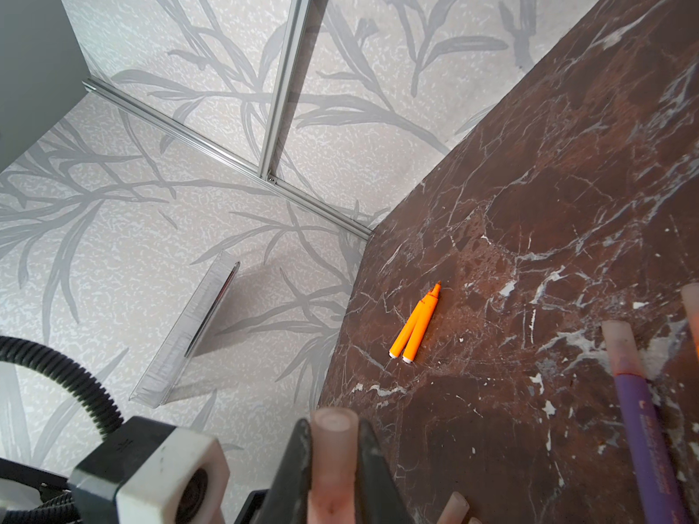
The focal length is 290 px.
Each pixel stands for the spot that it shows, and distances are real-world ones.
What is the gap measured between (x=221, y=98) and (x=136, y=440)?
0.840 metres

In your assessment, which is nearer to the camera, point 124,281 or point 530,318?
point 530,318

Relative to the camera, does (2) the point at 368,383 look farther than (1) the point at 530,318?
Yes

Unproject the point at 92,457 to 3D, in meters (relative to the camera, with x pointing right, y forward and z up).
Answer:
(-0.098, 0.105, -0.070)

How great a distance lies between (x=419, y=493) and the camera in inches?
12.67

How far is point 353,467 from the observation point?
0.235ft

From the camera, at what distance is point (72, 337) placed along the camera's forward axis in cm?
62.8

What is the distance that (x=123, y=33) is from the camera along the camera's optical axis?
68.5cm

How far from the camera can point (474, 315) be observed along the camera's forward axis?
14.47 inches

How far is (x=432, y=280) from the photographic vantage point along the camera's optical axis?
49.0 cm

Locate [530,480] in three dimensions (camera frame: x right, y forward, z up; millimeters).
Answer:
(136, 233, -156)

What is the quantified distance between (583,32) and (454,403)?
1.567 feet

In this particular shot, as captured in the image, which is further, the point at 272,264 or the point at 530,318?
the point at 272,264

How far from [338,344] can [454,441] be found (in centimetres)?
49.3

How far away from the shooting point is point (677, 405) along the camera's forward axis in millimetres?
183

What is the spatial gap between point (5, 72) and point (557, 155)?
1.085m

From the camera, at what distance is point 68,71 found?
740 millimetres

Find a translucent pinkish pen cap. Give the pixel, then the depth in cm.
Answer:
[334, 457], 7.4 cm
